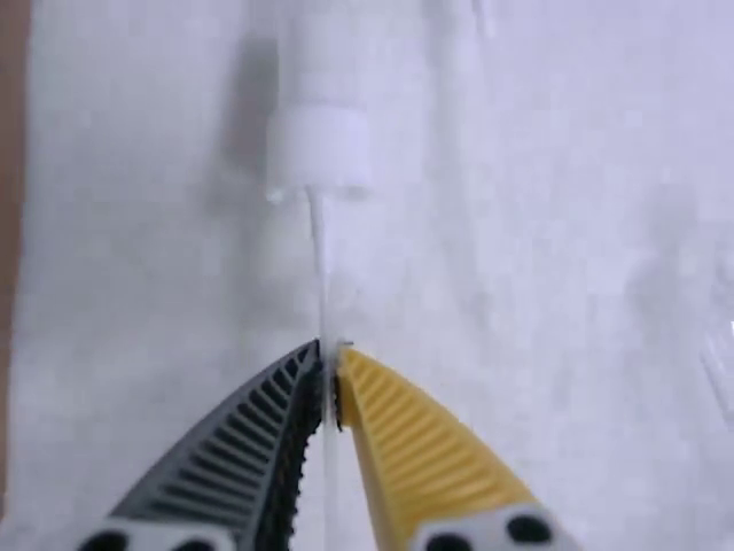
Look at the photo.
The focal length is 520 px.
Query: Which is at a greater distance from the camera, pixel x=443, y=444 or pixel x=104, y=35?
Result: pixel x=104, y=35
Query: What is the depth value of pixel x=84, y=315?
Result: 15.5 cm
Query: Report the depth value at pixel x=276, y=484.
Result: 9.1 cm
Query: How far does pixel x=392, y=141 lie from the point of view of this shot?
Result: 17.2 cm
